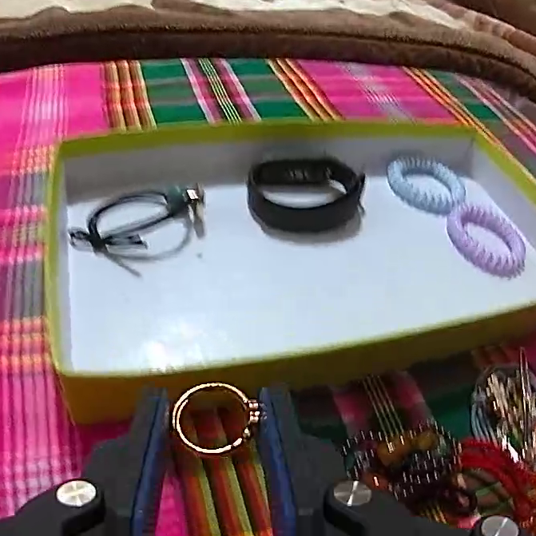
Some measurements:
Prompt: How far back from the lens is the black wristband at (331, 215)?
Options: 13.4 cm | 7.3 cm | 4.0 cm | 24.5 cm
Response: 24.5 cm

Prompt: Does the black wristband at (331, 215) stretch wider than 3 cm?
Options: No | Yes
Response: Yes

